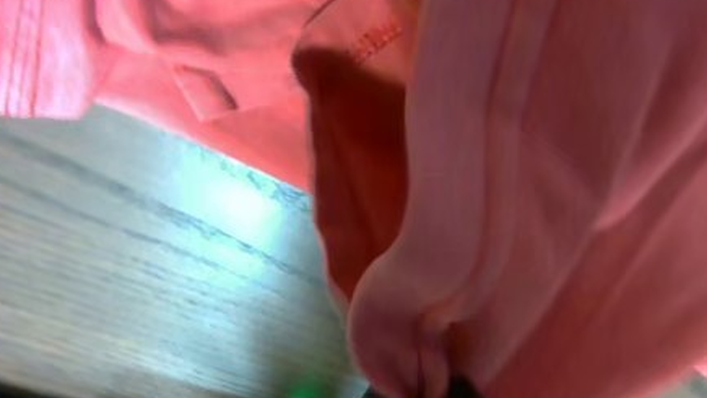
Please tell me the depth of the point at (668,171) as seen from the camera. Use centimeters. Estimated at 16.9 centimeters.
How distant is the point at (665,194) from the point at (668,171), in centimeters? Roughly 0.8 centimeters in a straight line.
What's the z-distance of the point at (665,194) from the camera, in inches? I'd say 6.8 inches.
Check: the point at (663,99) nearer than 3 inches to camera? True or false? false
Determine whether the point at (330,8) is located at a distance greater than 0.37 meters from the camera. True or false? false
